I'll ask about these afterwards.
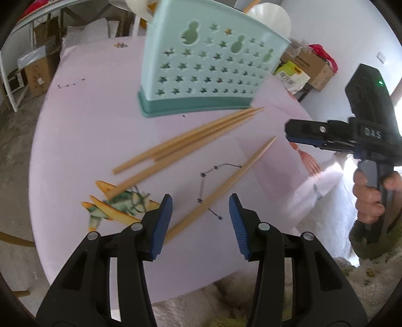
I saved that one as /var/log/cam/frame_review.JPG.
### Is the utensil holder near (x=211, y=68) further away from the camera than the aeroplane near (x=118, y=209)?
yep

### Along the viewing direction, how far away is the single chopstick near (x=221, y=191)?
15.9 centimetres

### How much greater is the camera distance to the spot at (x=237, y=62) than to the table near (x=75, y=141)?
2.9 centimetres

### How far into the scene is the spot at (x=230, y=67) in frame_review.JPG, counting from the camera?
16.5 centimetres

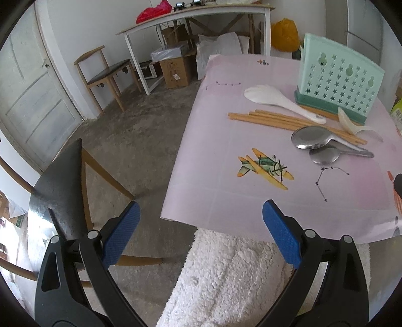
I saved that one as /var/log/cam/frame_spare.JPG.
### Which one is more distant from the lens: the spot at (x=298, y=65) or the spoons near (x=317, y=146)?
the spot at (x=298, y=65)

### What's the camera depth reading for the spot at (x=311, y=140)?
17.3 centimetres

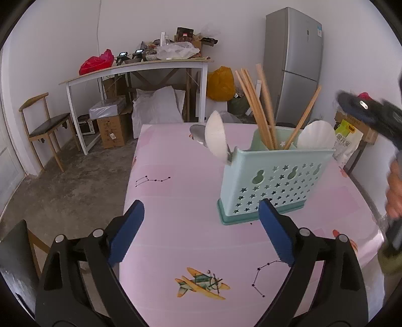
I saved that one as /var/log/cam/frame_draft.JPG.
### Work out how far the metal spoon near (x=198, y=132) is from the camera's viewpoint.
21.1 centimetres

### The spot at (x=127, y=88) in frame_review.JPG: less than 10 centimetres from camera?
nope

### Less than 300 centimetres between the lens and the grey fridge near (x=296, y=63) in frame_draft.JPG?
yep

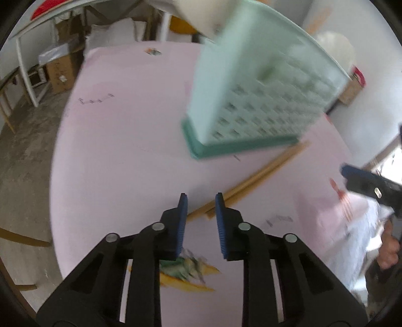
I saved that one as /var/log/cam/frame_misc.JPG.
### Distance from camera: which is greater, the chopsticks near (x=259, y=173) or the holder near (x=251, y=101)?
the chopsticks

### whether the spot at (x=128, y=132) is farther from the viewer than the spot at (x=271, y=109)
yep

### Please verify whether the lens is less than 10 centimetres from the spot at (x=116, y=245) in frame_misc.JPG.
yep

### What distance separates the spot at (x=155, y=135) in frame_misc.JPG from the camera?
17.4 centimetres

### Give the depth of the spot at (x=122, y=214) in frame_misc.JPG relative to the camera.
12.0 centimetres

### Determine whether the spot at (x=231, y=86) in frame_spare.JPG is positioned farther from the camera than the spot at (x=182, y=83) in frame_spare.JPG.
nope

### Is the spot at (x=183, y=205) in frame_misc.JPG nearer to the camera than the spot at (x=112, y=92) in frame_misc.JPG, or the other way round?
the spot at (x=183, y=205) in frame_misc.JPG

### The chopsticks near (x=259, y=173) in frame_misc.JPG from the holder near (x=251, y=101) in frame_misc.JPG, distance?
9.6 centimetres

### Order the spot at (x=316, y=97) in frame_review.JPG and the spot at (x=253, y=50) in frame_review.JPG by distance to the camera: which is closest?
the spot at (x=253, y=50) in frame_review.JPG

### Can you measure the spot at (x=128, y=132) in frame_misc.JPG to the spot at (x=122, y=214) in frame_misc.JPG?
9.5 centimetres

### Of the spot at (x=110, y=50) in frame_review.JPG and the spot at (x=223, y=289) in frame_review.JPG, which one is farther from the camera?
the spot at (x=110, y=50) in frame_review.JPG

